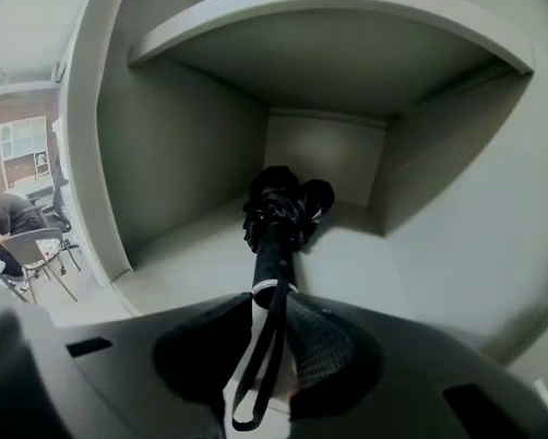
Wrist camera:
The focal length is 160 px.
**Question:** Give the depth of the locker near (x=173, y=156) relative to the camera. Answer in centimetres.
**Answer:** 16.8 cm

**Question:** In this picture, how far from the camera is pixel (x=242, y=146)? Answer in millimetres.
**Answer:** 307 mm

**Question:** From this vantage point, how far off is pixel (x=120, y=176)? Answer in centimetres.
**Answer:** 11.6 cm

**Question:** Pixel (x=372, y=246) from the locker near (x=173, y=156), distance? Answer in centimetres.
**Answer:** 28.7 cm

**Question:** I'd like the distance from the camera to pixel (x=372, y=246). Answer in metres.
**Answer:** 0.215 m

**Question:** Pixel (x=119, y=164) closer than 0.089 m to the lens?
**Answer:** no

